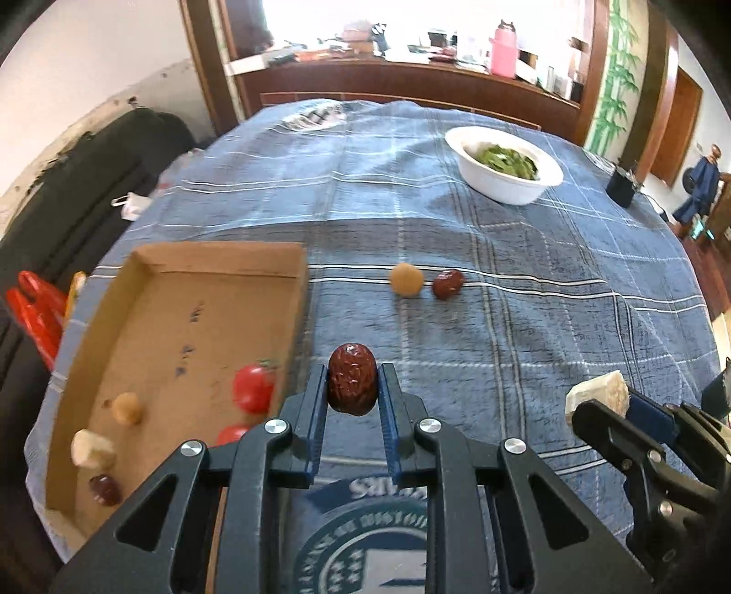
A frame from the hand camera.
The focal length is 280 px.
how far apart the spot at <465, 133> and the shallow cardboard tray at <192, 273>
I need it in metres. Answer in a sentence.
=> The vector from the spot at <465, 133> to the shallow cardboard tray at <192, 273> has a length of 0.37 m.
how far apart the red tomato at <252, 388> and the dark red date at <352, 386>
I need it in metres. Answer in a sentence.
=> The vector from the red tomato at <252, 388> to the dark red date at <352, 386> has a length of 0.08 m.
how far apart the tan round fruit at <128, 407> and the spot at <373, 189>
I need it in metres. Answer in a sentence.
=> The vector from the tan round fruit at <128, 407> to the spot at <373, 189> has a length of 0.32 m.
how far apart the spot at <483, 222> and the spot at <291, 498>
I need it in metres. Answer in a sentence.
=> The vector from the spot at <483, 222> to the spot at <291, 498> has a length of 0.29 m.
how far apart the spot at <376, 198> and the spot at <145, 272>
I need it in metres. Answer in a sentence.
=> The vector from the spot at <376, 198> to the spot at <145, 272> has a length of 0.27 m.
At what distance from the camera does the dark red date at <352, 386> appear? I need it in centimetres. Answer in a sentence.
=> The dark red date at <352, 386> sits 11 cm from the camera.
